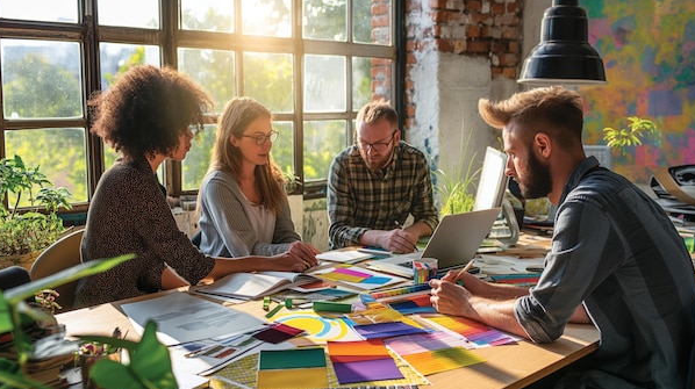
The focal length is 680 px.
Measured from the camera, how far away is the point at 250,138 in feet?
9.30

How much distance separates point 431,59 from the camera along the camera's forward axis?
4.44 metres

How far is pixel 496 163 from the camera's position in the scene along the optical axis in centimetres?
275

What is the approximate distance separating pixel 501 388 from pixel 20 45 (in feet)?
8.61

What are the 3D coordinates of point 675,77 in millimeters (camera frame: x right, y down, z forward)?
(1956, -700, 4037)

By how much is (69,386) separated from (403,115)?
3.61 meters

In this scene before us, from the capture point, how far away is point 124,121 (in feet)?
7.53

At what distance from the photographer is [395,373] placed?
56.6 inches

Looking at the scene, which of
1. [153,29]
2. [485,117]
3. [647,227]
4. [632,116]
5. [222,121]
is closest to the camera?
[647,227]

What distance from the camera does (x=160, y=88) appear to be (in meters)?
2.35

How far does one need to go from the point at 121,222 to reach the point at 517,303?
1247mm

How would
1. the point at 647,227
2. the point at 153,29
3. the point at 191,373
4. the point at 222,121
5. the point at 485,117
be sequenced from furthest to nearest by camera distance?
the point at 153,29
the point at 222,121
the point at 485,117
the point at 647,227
the point at 191,373

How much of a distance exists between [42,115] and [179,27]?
836mm

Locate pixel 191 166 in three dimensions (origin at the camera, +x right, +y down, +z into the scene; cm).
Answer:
(-84, -15, 366)

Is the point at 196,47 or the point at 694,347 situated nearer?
the point at 694,347

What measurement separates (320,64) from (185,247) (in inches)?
89.9

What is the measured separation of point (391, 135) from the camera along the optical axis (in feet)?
10.8

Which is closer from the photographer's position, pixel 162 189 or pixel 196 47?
pixel 162 189

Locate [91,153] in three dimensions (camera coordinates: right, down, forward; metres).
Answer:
(-1.23, -0.20, 3.26)

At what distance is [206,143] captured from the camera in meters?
3.71

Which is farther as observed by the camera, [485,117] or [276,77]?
[276,77]

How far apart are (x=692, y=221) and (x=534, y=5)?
2.13 meters

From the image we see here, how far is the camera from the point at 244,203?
9.14 ft
